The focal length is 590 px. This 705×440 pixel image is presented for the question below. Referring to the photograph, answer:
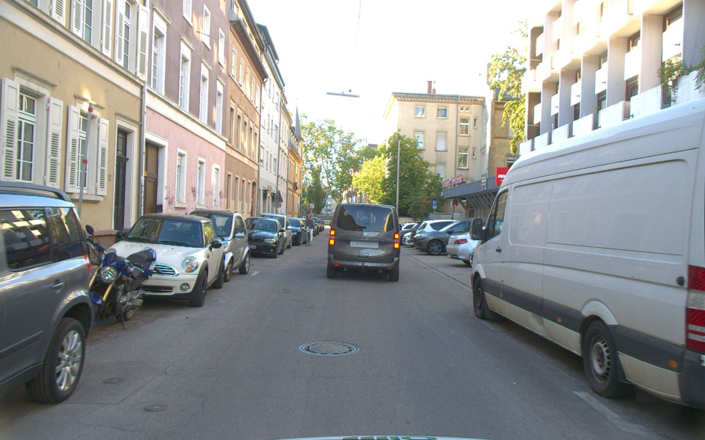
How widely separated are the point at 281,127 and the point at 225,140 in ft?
89.2

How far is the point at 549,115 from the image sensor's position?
48.4 meters

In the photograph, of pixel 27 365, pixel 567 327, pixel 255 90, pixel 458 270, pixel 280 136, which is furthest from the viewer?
pixel 280 136

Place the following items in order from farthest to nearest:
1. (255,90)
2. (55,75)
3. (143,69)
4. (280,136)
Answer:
(280,136) > (255,90) > (143,69) > (55,75)

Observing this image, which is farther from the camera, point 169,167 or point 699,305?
point 169,167

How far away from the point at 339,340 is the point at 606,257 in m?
3.24

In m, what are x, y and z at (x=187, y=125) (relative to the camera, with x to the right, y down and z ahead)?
(-6.53, -3.34, 22.71)

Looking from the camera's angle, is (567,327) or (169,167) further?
(169,167)

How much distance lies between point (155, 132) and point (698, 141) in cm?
1710

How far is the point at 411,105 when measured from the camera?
6740cm

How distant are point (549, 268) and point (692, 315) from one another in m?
2.63

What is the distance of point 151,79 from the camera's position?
1839 cm

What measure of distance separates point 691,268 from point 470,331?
165 inches

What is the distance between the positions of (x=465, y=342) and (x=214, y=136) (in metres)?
22.0

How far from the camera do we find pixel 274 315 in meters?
9.17

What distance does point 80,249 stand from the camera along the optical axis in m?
5.01

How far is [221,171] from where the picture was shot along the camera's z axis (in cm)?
2917

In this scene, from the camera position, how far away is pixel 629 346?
5097 mm

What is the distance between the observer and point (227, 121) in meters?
30.3

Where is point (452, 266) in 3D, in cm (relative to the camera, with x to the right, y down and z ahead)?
(336, 168, 2109)

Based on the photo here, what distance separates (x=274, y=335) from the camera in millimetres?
7532

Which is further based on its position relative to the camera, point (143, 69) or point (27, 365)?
point (143, 69)

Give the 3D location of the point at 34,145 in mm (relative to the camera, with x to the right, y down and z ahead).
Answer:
(-6435, -1343, 11786)
